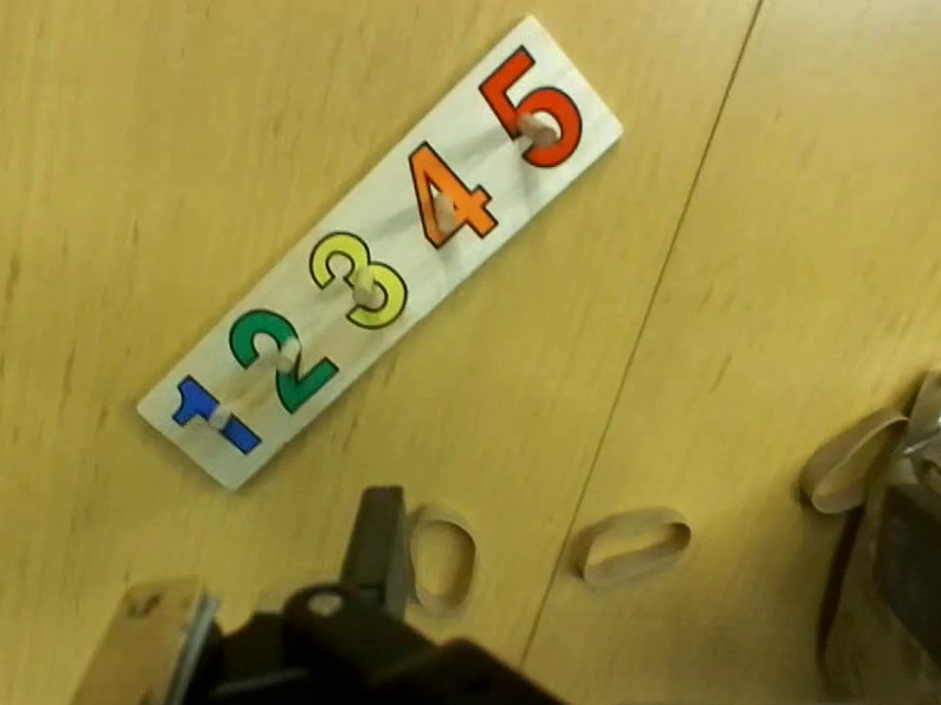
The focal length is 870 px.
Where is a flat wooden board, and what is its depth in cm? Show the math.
Pixel: (314, 296)
Edges: (190, 459), (578, 71)
Span in the image = sqrt((578 - 190)**2 + (459 - 71)**2) = 549 px
Real span ~ 21.4 cm
Distance from the camera = focal length * real span / span in the image = 870 * 21.4 / 549 = 33.9 cm
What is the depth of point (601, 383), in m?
0.363
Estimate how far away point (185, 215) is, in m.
0.332
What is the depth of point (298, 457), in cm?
37.0
